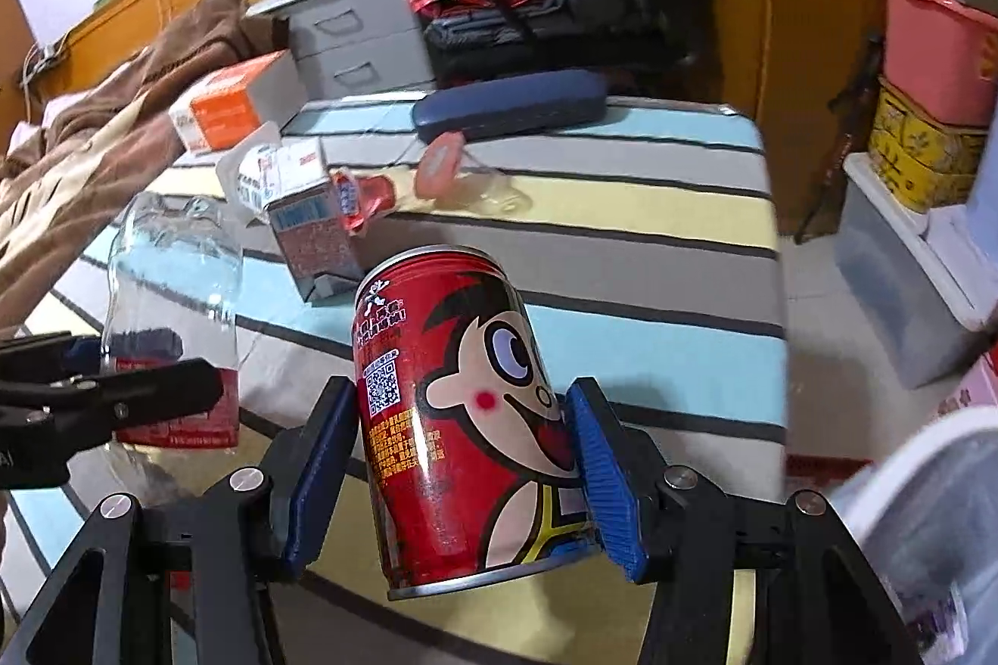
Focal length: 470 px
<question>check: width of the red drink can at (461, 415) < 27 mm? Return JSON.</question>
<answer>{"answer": false}</answer>
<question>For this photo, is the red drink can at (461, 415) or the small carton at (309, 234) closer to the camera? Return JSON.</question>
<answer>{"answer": "red drink can"}</answer>
